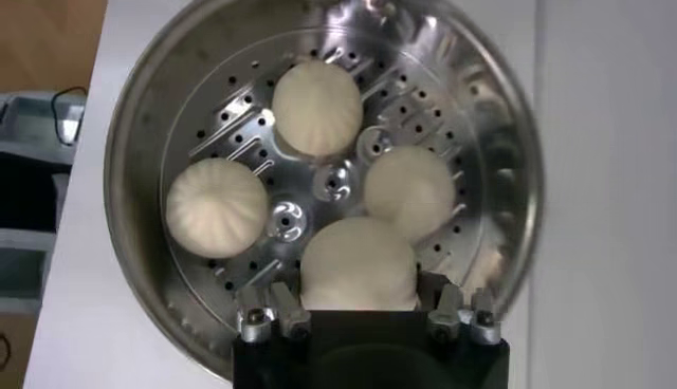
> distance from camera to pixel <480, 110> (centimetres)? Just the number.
28.4
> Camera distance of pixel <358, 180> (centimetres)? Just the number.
30.4
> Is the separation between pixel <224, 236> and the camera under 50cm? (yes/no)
yes
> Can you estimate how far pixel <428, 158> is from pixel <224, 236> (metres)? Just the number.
0.165
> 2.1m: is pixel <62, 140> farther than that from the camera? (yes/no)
no
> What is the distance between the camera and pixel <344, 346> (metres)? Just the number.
0.138
